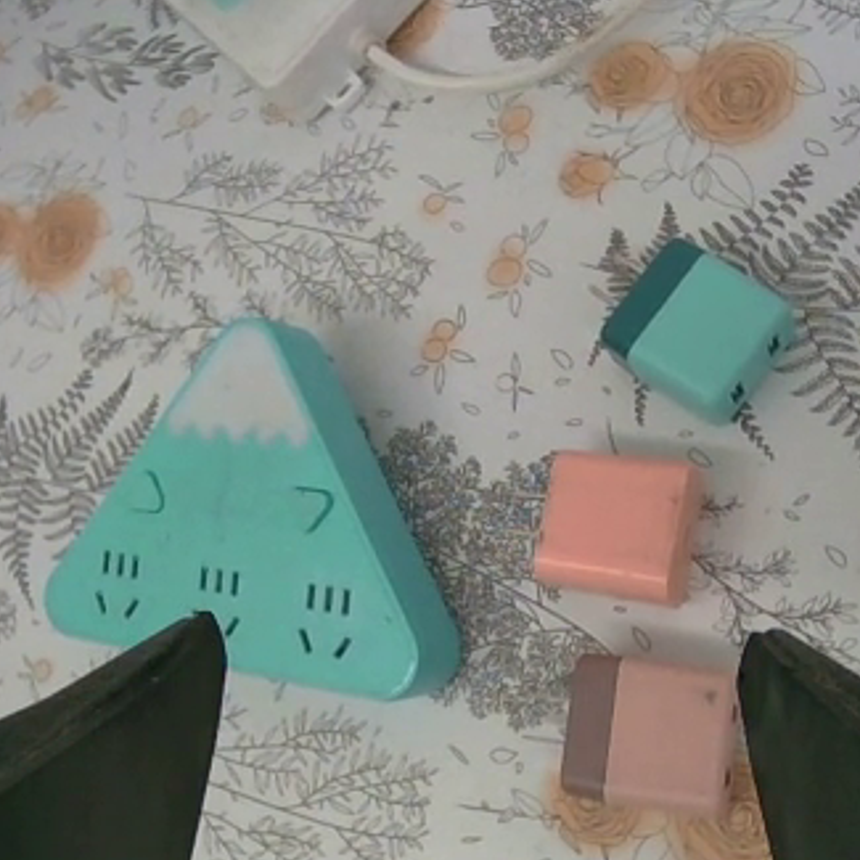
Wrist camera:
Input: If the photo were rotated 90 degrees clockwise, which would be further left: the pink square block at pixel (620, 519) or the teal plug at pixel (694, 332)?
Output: the pink square block
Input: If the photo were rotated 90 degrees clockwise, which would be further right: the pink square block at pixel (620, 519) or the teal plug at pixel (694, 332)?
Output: the teal plug
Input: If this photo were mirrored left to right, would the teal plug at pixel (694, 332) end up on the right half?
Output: no
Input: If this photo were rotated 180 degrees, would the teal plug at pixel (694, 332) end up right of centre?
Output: no
